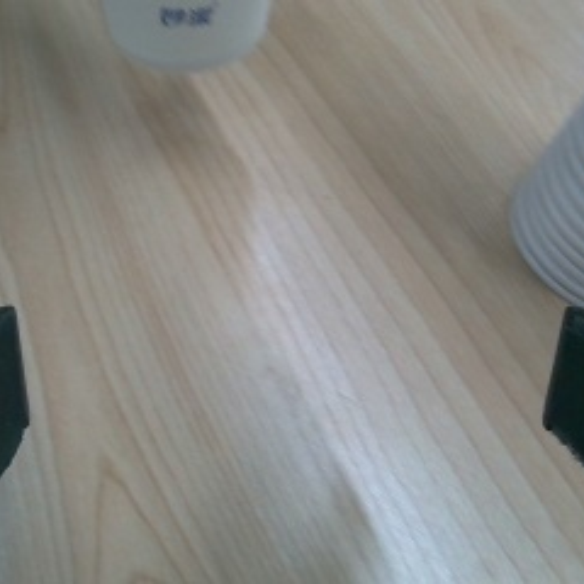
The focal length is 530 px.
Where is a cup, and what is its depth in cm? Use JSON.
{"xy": [178, 35], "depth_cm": 15.8}
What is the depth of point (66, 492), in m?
0.15
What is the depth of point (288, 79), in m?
0.23
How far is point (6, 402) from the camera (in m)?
0.08
